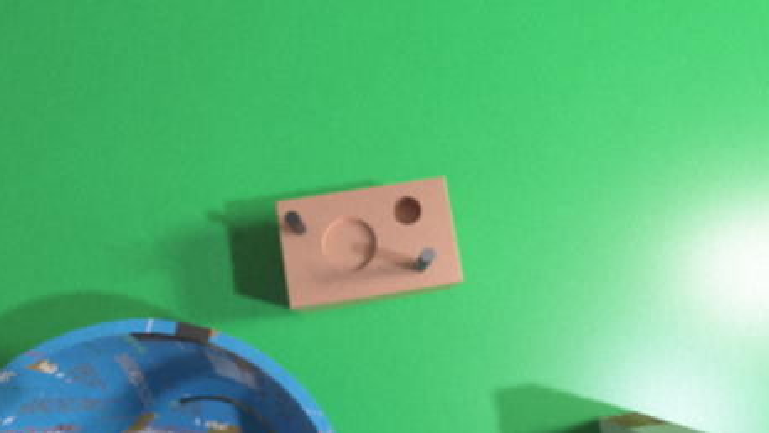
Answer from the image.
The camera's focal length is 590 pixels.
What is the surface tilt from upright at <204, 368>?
23 degrees
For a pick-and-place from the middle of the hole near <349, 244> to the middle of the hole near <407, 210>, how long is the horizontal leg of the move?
29 millimetres
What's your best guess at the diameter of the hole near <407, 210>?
13 millimetres
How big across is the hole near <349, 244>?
24 millimetres
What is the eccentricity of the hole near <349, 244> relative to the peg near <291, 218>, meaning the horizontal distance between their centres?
23 millimetres
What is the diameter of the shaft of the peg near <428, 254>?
5 millimetres
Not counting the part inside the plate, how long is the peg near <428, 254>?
38 millimetres
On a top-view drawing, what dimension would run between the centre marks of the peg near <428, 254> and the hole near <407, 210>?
25 millimetres
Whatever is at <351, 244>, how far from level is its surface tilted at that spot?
0 degrees
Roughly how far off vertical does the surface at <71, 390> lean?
21 degrees
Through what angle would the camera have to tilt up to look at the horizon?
79 degrees
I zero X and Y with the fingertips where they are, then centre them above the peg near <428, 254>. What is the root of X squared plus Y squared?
70 millimetres
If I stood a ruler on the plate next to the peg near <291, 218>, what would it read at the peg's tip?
24 millimetres
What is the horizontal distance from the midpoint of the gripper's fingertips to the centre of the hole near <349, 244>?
74 millimetres
